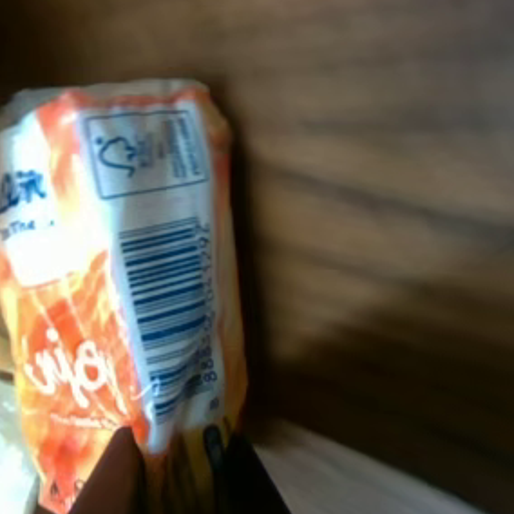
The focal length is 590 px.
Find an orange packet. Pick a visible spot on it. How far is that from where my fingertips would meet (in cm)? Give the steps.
Where the fingertips would meet: pixel (189, 461), depth ≈ 9.5 cm
Orange packet: pixel (96, 163), depth ≈ 7.7 cm
Ahead = object depth - fingertip depth = 7.7 - 9.5 = -1.8 cm
Right of the fingertips ≈ -1.2 cm
Down from the fingertips ≈ -4.6 cm
Straight-line distance = sqrt(ahead^2 + right^2 + down^2) = sqrt((-1.8)^2 + (-1.2)^2 + (-4.6)^2) = 5.1 cm
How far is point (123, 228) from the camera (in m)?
0.078
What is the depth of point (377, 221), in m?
0.079
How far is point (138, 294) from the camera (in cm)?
7.9
